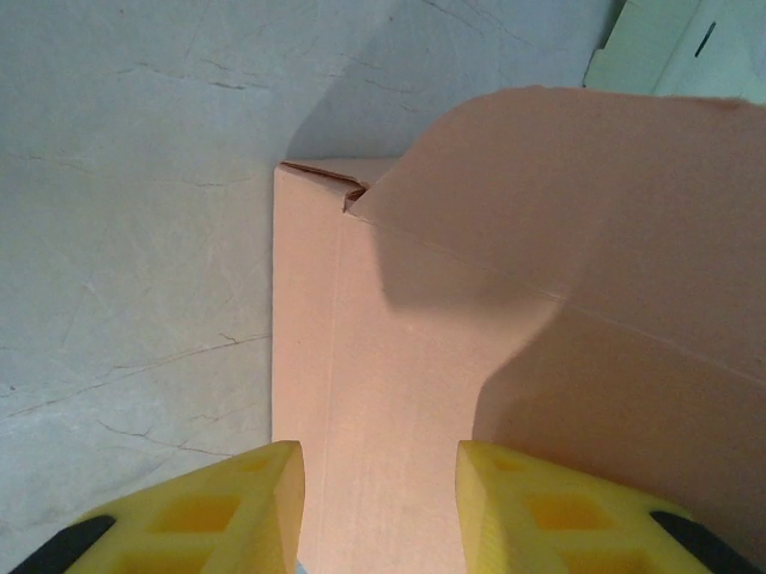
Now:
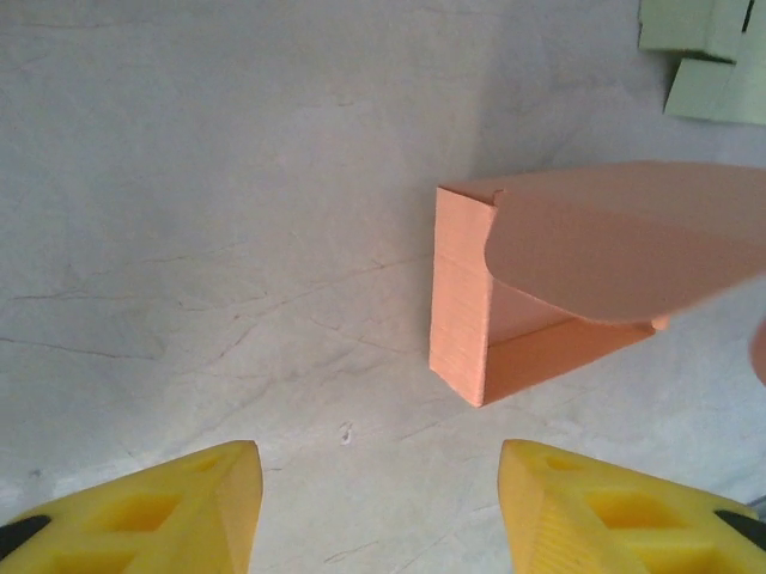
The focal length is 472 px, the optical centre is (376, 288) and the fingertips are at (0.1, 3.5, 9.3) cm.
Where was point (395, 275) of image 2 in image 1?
[252, 354]
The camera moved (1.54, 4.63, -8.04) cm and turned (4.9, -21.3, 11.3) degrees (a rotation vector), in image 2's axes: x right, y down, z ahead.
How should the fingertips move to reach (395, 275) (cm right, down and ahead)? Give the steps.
In image 1: (252, 354)
Lens distortion: small
Without the rotation = (252, 354) rotated by (-4.9, 21.3, -11.3) degrees = (448, 400)
Shift in y = 400 − 275 = 125 px
Pixels from centre = 400 − 288 = 112 px
Depth = (focal length × move down − pixels from centre × move ahead) ÷ shift = (472 × 4.63 − 112 × (-8.04)) ÷ 125 = (2185.36 − (-900.48)) ÷ 125 = 3085.84 ÷ 125 = 24.7 cm
Right of the camera = (x − centre x) × depth ÷ focal length = (395 − 376) × 24.7 ÷ 472 = 1.0 cm
Down from the camera = (y − centre y) × depth ÷ focal length = (275 − 288) × 24.7 ÷ 472 = -0.7 cm
From the fingertips = (right, down, depth) − fingertips = (1.0, -0.7, 24.7) − (0.1, 3.5, 9.3) = (0.9, -4.2, 15.4) cm
Is that point where the fingertips would close? no
